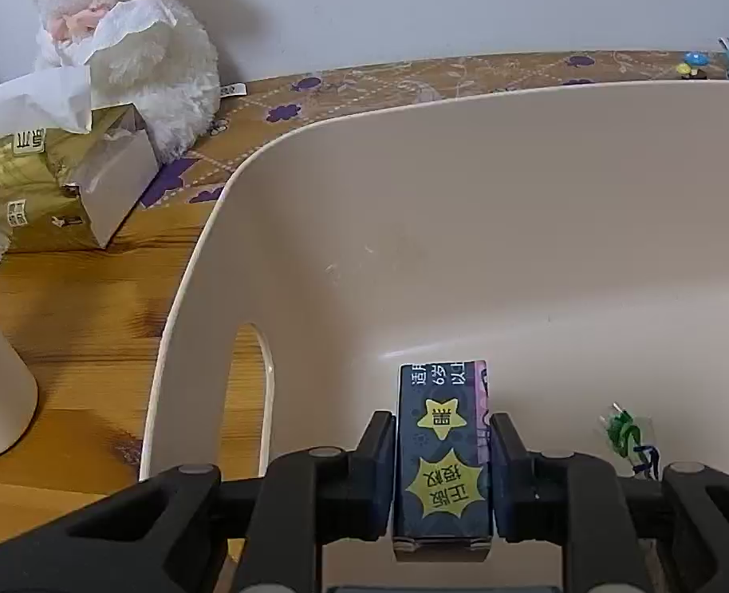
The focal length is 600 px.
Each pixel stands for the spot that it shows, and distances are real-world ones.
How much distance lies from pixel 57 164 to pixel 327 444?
0.279m

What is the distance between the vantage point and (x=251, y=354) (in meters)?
0.297

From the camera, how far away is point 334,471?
104 millimetres

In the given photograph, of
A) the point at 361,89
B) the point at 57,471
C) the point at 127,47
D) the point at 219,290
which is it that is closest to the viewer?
the point at 219,290

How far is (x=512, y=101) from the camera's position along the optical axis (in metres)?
0.205

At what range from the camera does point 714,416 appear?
222 mm

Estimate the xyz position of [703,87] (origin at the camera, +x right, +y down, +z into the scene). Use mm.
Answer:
(131, -83, 197)

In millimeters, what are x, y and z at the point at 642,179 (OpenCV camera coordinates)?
(114, -48, 224)

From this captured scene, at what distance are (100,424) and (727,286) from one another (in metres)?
0.325

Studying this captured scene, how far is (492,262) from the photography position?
0.826ft

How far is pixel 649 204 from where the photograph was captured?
0.232m

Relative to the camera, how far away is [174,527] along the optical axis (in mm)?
78

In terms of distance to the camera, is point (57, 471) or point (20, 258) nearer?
point (57, 471)

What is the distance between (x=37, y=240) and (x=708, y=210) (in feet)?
1.386

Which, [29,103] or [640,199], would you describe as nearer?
[640,199]

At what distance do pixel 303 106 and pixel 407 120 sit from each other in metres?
0.301

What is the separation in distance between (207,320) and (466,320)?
14.2 cm

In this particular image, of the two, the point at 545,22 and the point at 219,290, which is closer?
the point at 219,290

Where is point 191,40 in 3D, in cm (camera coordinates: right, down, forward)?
(-14.9, -20.9, 44.8)

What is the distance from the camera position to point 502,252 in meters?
0.249

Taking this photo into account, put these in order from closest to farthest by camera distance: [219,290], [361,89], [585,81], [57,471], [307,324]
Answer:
[219,290] < [307,324] < [57,471] < [585,81] < [361,89]

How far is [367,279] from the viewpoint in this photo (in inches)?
10.00

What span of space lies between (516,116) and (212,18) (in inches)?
15.84
